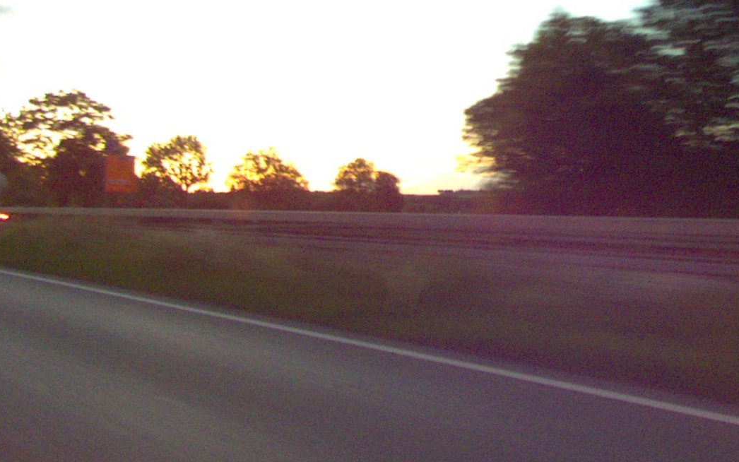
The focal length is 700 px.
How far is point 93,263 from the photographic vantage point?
47.2ft

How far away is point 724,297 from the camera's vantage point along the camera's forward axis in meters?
6.38

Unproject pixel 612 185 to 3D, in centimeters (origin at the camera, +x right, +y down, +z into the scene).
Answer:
(791, -142, 2208)

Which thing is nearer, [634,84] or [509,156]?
[634,84]

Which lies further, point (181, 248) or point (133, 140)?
point (133, 140)

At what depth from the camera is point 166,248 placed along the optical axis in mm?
13591

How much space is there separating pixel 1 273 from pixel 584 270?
39.4 feet

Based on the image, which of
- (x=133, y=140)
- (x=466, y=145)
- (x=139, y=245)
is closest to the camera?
(x=139, y=245)

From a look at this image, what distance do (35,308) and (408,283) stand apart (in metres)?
5.15

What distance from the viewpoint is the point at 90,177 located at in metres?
52.8

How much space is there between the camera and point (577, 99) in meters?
22.7

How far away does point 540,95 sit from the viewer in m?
22.3

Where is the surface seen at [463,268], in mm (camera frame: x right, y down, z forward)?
(1258, 475, 9196)

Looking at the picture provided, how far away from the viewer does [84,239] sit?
1713 cm

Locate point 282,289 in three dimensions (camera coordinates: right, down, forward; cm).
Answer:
(-117, 79, 1017)

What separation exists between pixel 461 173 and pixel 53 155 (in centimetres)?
4029

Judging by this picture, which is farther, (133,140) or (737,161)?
(133,140)

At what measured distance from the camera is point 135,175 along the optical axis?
5024 centimetres

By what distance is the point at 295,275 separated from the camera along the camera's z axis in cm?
1061

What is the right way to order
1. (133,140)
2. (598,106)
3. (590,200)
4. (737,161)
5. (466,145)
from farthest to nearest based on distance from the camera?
(133,140), (466,145), (590,200), (598,106), (737,161)

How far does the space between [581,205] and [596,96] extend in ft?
12.1

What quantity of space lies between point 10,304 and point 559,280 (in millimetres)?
7654

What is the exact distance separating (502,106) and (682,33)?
997cm
